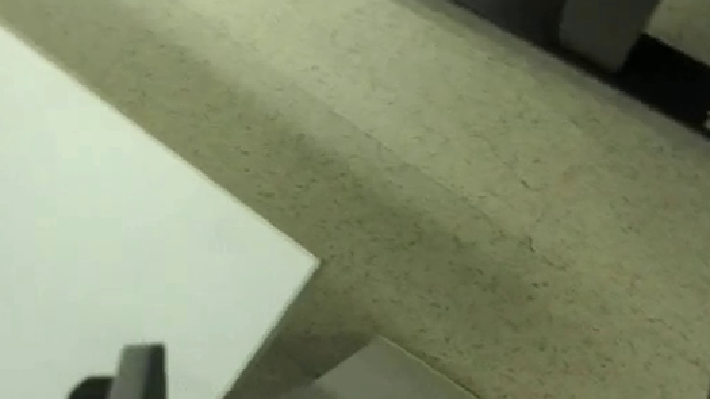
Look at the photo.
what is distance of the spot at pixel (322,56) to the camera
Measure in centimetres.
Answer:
156.2 cm
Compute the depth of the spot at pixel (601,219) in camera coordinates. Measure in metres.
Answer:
1.460 m
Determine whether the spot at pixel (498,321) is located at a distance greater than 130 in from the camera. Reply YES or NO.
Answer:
NO
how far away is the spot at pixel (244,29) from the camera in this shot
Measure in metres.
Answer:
1.590 m
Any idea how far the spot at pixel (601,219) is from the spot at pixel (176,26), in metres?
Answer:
0.725 m
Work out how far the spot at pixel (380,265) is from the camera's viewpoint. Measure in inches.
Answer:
59.3 in
